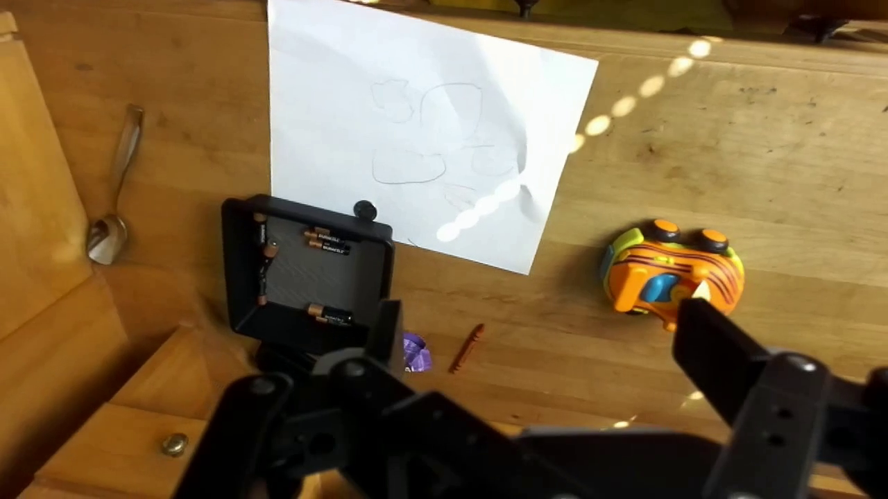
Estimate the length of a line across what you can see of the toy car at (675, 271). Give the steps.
Actual span ≈ 11.9 cm
Opposite edges: (606, 294), (734, 252)
Span in the image = √((734 − 606)² + (294 − 252)²) = 135 px
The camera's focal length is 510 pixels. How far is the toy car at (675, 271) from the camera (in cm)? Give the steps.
Distance from the camera = focal length × actual span ÷ span in the image = 510 × 11.9 ÷ 135 = 45.0 cm
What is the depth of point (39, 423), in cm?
55.5
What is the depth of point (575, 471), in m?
0.08
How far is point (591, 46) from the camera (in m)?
0.41
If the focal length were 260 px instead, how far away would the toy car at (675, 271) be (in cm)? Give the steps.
Distance from the camera = focal length × actual span ÷ span in the image = 260 × 11.9 ÷ 135 = 22.9 cm
